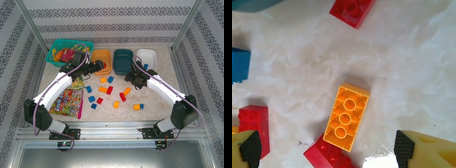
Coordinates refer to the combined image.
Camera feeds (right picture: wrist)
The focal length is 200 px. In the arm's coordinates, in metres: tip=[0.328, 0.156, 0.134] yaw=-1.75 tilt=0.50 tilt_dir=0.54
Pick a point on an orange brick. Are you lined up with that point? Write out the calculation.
Orange brick: pixel (346, 117)
Going straight down, the gripper lands at: (364, 93)
Offset right in the picture ≈ -0.019 m
Offset up in the picture ≈ -0.028 m
Picture right, in the arm's axes = (cos(yaw), sin(yaw)) = (cos(-1.75), sin(-1.75)) = (-0.178, -0.984)
Picture up, in the arm's axes = (-sin(yaw), cos(yaw)) = (0.984, -0.178)
Move = offset right × picture right + offset up × picture up = -0.019 × (-0.178, -0.984) + (-0.028) × (0.984, -0.178) = (-0.024, 0.024) m
Target = tip + move = (0.328, 0.156) + (-0.024, 0.024) = (0.304, 0.180) m
Length of the move = √((-0.024)² + 0.024²) = 0.034 m
Lined up (within 0.02 m)? 0.034 ≥ 0.02, so no
